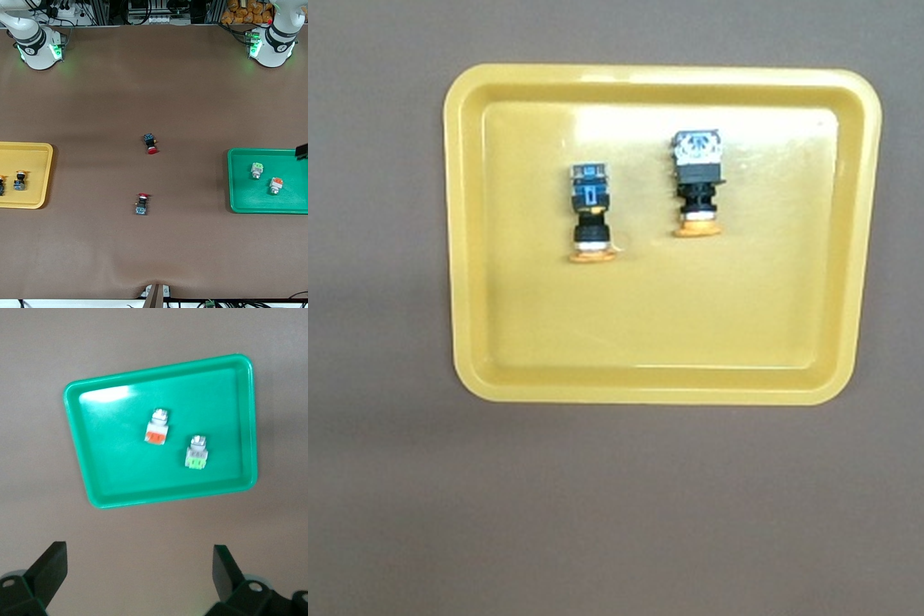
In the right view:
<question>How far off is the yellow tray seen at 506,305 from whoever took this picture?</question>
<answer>Approximately 59.6 cm</answer>
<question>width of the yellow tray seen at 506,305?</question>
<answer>Approximately 33.4 cm</answer>
